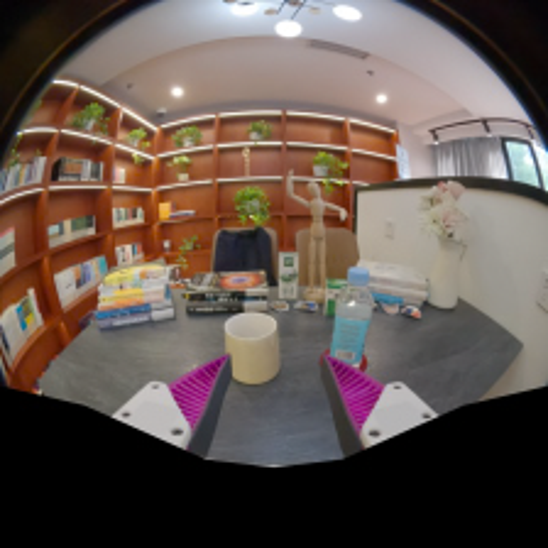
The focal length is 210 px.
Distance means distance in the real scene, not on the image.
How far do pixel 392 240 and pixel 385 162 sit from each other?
214.4 cm

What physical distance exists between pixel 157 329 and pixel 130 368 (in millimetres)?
147

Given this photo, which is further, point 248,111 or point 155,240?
point 155,240

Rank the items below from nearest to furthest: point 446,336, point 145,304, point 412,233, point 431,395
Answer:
point 431,395 → point 446,336 → point 145,304 → point 412,233

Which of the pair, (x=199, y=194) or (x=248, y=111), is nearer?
(x=248, y=111)

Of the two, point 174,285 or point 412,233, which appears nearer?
point 412,233

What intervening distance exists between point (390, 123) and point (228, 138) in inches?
86.91

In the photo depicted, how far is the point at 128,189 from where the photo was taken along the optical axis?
176.5 cm

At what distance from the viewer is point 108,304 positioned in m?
0.43

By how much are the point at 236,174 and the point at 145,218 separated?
133.0cm

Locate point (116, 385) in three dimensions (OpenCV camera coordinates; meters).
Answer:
(-0.267, 0.189, 0.240)

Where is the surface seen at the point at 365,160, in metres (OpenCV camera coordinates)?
(1.199, -1.494, 2.367)

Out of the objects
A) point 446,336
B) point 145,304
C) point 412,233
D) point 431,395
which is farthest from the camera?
point 412,233

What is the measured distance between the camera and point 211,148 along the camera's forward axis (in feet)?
6.95

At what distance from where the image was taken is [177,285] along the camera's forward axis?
8.630ft

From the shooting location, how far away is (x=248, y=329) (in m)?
0.34

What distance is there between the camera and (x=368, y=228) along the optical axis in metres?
1.27

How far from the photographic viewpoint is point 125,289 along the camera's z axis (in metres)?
0.47

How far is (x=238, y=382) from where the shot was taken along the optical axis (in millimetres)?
299

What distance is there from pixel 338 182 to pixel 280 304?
225.3 centimetres

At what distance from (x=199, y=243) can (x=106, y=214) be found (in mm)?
1343

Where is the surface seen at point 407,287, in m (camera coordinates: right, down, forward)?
(0.365, 0.040, 0.509)

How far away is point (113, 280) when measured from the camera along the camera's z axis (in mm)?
463
